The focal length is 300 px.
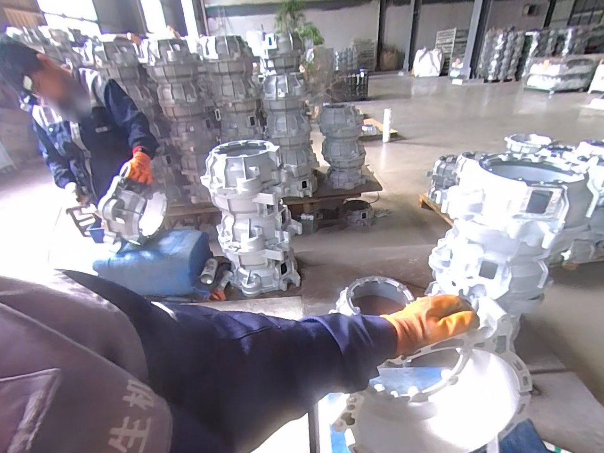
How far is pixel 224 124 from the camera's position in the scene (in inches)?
87.32

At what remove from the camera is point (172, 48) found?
1876 mm

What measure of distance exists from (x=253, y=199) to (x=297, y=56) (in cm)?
155.6

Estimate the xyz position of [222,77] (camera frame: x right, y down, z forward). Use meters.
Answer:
(-0.543, -1.015, 2.038)

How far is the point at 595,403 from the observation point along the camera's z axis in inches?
35.50

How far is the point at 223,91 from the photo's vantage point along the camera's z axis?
2069mm

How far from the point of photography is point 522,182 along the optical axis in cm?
74.6

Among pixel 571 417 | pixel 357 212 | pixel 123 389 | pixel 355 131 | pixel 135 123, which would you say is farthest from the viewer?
pixel 357 212

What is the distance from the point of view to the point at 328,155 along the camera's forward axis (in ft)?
8.11

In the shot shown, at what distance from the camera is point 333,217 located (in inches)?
114.90

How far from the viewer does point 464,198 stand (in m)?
0.88

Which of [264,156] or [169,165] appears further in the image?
[169,165]

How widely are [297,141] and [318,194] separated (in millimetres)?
519

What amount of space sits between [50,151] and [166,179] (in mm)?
970

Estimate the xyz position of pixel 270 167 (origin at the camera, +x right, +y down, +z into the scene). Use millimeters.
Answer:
(-126, -235, 1190)

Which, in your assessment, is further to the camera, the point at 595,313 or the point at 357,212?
the point at 357,212

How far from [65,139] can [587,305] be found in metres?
2.90

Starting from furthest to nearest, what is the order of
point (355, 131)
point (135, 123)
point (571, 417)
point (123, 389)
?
point (355, 131) > point (135, 123) > point (571, 417) > point (123, 389)

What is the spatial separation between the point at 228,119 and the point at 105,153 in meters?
0.92

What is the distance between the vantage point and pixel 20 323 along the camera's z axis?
0.15 metres

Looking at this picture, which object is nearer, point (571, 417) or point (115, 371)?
point (115, 371)

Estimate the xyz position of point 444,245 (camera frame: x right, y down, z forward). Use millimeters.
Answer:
(506, 66, 1067)

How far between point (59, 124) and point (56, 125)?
0.02 metres
